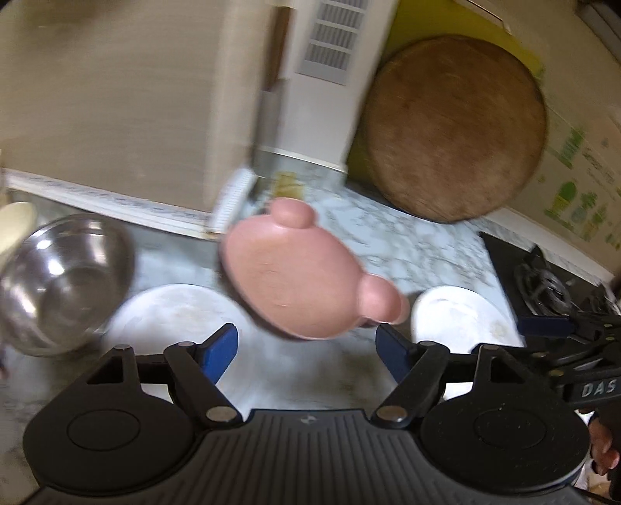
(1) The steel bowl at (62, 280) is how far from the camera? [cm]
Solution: 26.3cm.
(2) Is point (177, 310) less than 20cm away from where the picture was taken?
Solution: Nope.
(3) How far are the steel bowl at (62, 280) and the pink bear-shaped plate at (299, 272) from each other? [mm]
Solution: 310mm.
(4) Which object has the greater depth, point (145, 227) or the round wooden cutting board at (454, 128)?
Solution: The round wooden cutting board at (454, 128).
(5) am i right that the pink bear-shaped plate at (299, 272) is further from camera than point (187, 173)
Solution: Yep.
